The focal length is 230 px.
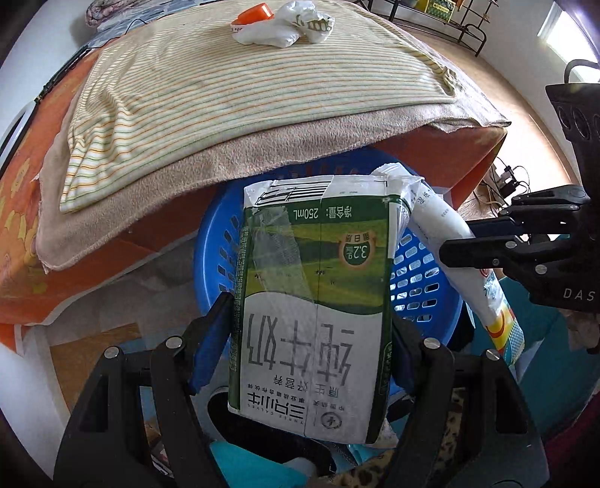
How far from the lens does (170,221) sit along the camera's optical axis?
0.218 m

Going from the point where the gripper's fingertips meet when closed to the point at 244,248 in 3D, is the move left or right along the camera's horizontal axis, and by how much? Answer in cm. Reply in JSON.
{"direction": "left", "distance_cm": 2.5}

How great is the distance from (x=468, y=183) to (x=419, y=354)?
505 millimetres

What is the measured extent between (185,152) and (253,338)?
123 mm

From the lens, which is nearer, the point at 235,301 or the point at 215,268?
the point at 235,301

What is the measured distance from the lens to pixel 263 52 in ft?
0.618

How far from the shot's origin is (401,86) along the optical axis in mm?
196

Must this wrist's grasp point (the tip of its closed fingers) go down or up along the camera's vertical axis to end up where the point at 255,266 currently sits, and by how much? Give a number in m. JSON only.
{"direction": "up", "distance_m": 0.022}

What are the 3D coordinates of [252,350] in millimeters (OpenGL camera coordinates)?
(-19, -46, -85)

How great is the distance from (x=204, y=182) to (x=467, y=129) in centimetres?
30.7

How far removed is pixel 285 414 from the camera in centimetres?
7.1

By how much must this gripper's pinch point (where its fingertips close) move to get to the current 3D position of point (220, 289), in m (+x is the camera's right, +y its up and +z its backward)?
(-0.072, -0.013, -0.065)

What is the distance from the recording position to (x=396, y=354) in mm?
72

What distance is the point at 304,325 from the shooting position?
8.1 cm

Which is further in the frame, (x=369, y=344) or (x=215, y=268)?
(x=215, y=268)

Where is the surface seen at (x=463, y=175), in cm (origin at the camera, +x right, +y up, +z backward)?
(32.0, 12.1, -36.1)

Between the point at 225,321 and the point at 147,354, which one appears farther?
the point at 225,321

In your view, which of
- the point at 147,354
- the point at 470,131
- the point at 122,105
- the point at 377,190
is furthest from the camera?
the point at 470,131

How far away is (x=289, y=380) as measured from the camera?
0.245 ft

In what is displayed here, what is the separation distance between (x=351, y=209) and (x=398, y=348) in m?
0.057

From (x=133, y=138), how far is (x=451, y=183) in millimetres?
498

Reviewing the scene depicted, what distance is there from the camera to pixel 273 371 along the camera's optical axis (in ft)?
0.256

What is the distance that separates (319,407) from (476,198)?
75.3 centimetres

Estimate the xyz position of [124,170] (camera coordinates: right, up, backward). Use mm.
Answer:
(-123, 46, -123)

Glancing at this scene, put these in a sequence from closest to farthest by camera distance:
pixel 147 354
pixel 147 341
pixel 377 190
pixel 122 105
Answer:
pixel 147 354 → pixel 377 190 → pixel 122 105 → pixel 147 341

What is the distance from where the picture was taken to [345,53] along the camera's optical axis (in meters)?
0.204

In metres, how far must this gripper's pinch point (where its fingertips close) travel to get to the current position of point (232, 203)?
0.122
